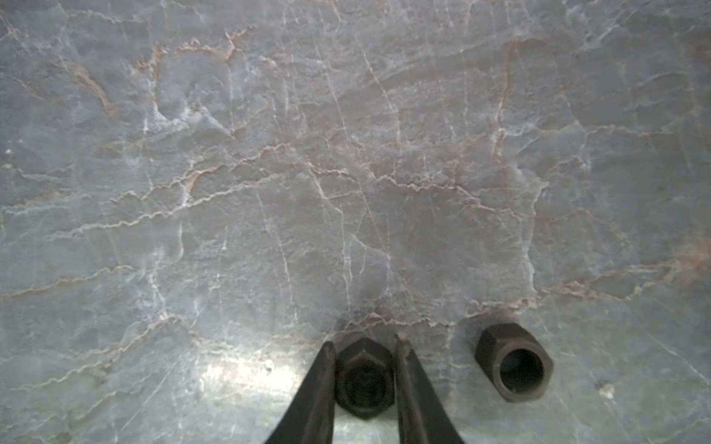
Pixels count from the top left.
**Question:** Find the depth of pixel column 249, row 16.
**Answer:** 0.099 m, roughly.

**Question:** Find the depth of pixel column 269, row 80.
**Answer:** 0.099 m, roughly.

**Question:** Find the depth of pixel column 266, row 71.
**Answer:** 0.099 m, roughly.

